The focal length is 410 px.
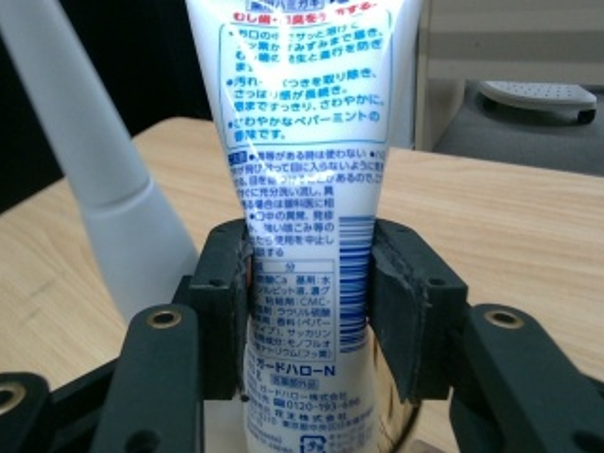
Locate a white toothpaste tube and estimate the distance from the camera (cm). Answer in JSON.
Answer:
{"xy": [302, 178], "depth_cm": 8.8}

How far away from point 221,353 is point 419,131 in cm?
137.3

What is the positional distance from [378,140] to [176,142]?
1.371 feet

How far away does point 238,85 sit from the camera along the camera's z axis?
0.089 metres

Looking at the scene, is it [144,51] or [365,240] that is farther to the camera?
[144,51]

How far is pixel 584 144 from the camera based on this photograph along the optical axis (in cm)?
138.6

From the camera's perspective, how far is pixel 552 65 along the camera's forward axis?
1087 millimetres

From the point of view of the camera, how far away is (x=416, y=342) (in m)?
0.076

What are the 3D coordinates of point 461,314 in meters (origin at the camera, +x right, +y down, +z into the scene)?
(0.028, 0.016, 0.074)

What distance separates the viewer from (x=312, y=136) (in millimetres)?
88

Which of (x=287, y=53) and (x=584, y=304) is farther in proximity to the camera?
(x=584, y=304)

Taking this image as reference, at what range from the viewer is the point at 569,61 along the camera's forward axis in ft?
3.490

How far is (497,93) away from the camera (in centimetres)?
159.7

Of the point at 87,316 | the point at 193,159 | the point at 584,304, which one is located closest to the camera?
the point at 584,304

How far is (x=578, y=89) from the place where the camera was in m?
1.493

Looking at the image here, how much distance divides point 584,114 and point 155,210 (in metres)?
1.777

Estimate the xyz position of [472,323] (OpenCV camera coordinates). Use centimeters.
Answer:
(2.8, 1.6, 7.0)

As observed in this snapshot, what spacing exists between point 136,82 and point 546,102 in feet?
4.636
